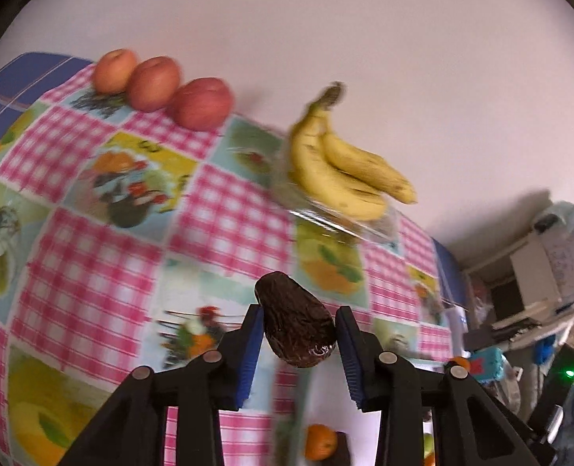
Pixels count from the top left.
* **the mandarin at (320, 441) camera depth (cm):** 14.7
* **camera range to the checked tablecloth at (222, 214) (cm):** 24.0
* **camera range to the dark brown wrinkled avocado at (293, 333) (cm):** 11.4
